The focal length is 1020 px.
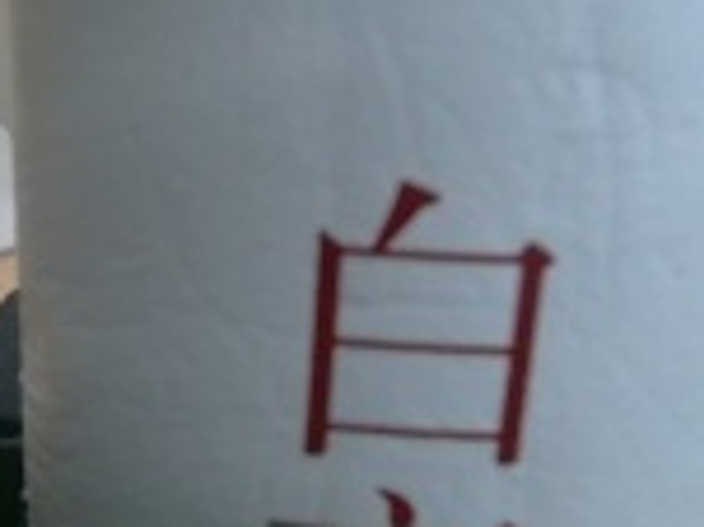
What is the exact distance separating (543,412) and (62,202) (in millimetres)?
29

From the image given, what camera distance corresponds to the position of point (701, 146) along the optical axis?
0.054m

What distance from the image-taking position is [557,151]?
53 mm

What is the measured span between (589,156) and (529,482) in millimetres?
19

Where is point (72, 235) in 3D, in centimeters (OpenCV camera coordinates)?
(-1.6, -0.2, 5.5)

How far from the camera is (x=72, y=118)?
53 millimetres

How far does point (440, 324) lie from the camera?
5.5 centimetres

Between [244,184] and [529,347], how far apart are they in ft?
0.057

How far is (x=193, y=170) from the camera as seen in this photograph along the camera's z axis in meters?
0.052

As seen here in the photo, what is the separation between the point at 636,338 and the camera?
0.057m

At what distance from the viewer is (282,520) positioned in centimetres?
5.9

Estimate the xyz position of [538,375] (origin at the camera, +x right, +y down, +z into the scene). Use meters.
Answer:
(0.010, 0.006, 0.057)

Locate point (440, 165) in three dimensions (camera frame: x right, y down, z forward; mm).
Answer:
(4, -5, 52)

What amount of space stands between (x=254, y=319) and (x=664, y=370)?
0.074 ft

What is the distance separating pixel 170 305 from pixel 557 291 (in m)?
0.020

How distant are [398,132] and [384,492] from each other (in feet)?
0.067

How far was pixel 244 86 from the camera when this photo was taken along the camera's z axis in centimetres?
5.1

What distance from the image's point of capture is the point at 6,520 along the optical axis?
0.076 m
